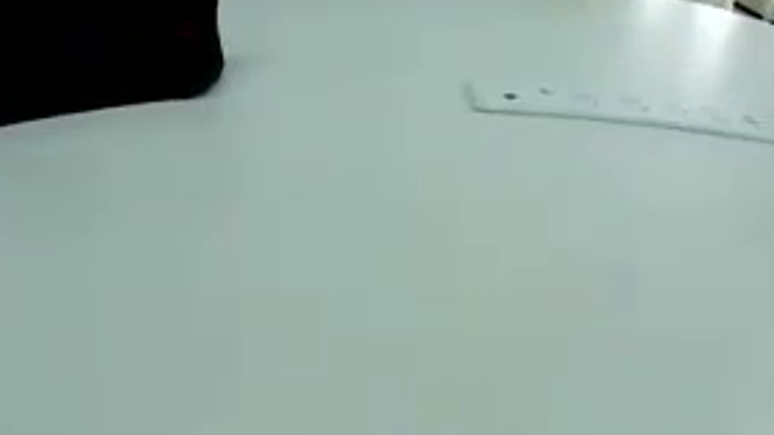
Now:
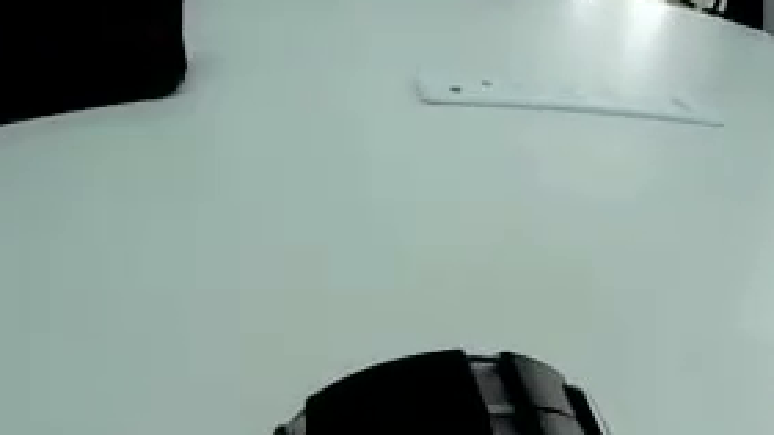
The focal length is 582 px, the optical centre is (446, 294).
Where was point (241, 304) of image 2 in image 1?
[252, 334]
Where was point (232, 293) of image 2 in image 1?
[244, 321]
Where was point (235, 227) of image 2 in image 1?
[256, 244]
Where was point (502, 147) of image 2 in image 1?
[559, 163]
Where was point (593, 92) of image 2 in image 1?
[659, 104]
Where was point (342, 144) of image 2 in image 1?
[383, 154]
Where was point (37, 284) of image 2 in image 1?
[40, 298]
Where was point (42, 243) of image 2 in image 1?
[52, 252]
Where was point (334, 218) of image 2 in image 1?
[366, 239]
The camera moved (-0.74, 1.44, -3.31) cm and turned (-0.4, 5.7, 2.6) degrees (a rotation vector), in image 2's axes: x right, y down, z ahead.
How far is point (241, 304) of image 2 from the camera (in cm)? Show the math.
Match in image 1: (252, 334)
Lens distortion: too large to triangulate
Depth ≈ 24.9 cm
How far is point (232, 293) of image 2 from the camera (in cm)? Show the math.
Match in image 1: (244, 321)
Lens distortion: too large to triangulate
Depth ≈ 25.3 cm
